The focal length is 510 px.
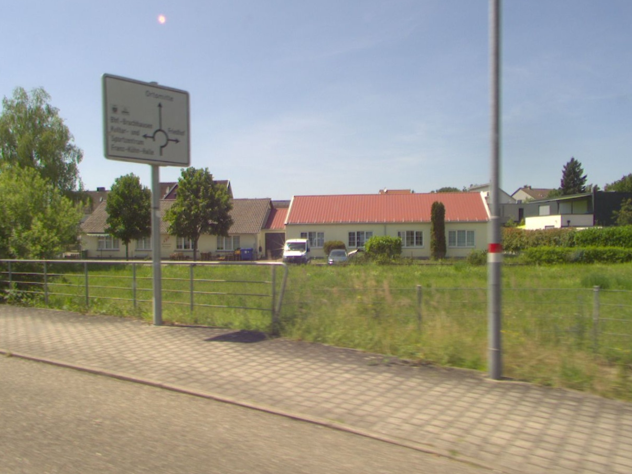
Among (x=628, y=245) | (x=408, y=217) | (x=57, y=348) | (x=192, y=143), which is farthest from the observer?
(x=408, y=217)

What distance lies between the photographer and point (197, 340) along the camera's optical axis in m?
7.09

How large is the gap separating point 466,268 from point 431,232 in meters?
16.5

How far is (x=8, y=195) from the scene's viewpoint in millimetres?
13218

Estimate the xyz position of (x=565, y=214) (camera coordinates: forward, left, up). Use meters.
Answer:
(60.67, -28.56, 2.46)

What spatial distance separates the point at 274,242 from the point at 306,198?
6.35m

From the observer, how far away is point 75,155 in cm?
4509

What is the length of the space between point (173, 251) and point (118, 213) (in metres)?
11.6

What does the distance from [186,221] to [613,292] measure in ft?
106

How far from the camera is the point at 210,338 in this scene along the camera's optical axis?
7227 mm

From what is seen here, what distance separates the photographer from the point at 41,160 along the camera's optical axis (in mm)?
44641

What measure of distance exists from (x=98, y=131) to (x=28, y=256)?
6394mm

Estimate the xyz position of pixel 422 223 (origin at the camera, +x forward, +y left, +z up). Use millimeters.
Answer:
(52428, -10648, 1270)

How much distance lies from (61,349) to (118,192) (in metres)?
40.5

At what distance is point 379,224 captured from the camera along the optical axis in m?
53.0

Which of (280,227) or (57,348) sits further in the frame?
(280,227)

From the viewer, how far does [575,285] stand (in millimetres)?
23273

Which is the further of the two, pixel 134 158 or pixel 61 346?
pixel 134 158

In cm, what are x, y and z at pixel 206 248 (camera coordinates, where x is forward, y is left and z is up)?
(5511, 1181, -122)

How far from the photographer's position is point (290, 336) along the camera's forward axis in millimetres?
7583

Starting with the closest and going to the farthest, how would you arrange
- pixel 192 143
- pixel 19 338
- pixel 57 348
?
pixel 57 348, pixel 19 338, pixel 192 143

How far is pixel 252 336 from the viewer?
7.35 meters

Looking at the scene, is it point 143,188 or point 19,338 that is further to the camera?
point 143,188
